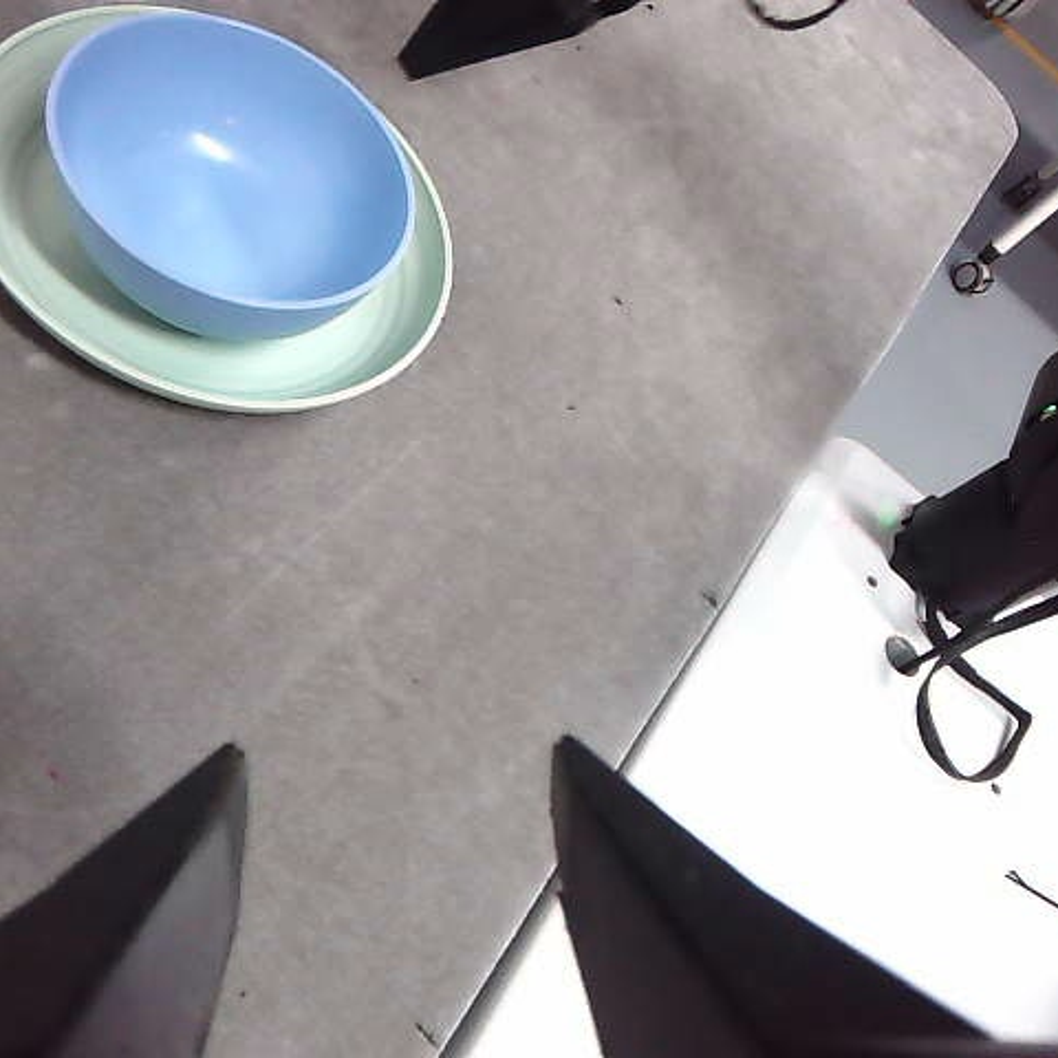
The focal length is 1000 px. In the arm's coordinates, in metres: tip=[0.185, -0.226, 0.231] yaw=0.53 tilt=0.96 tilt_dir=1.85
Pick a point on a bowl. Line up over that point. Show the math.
Bowl: at (234, 166)
Where the gripper would land: (167, 996)
Offset right in the picture ≈ -0.015 m, ignoring height (the point only appears right of the landing spot because of the viewpoint)
Offset up in the picture ≈ 0.313 m
Picture right, in the arm's axes = (cos(yaw), sin(yaw)) = (cos(0.53), sin(0.53)) = (0.863, 0.506)
Picture up, in the arm's axes = (-sin(yaw), cos(yaw)) = (-0.506, 0.863)
Move = offset right × picture right + offset up × picture up = -0.015 × (0.863, 0.506) + 0.313 × (-0.506, 0.863) = (-0.171, 0.263) m
Goal = tip + move = (0.185, -0.226) + (-0.171, 0.263) = (0.014, 0.037) m
Distance to move = √((-0.171)² + 0.263²) = 0.314 m
Already lined up (within 0.02 m)? 0.314 ≥ 0.02, so no
